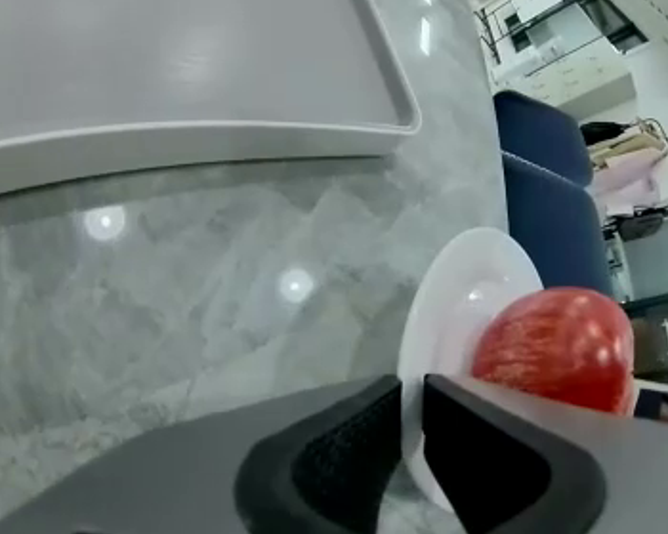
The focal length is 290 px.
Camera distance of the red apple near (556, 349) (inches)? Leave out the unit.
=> 3.9
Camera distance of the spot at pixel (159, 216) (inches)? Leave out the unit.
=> 4.7
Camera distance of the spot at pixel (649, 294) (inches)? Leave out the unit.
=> 77.4
